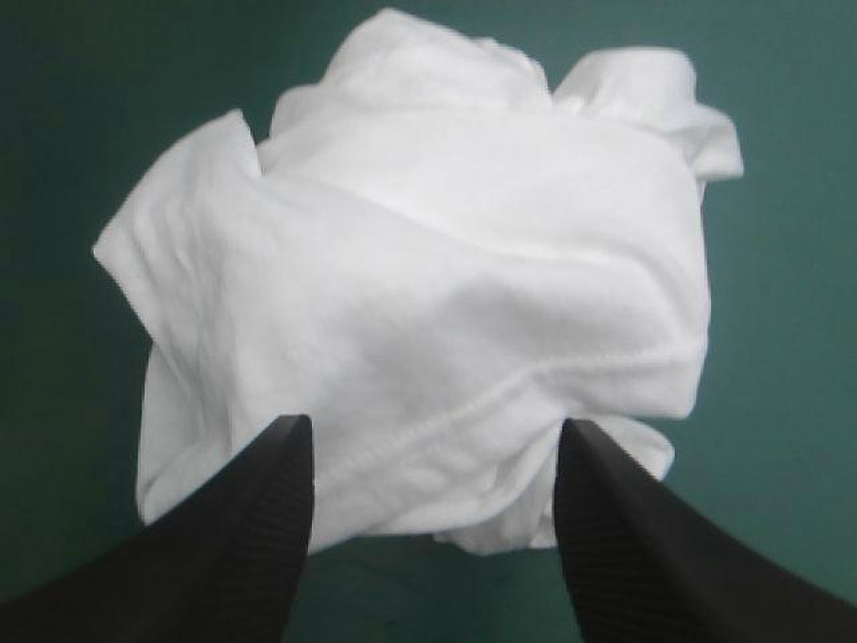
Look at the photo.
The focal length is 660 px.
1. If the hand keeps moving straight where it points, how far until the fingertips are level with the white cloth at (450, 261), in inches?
roughly 2.1 in
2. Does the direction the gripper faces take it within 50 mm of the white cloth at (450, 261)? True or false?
true
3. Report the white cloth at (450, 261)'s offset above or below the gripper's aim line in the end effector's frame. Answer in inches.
0.9 in up
